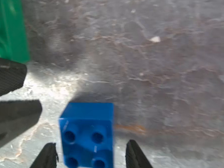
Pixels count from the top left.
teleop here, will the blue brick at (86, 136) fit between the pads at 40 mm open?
Yes.
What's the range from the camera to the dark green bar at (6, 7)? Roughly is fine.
The camera sees the dark green bar at (6, 7) at a depth of 93 mm.
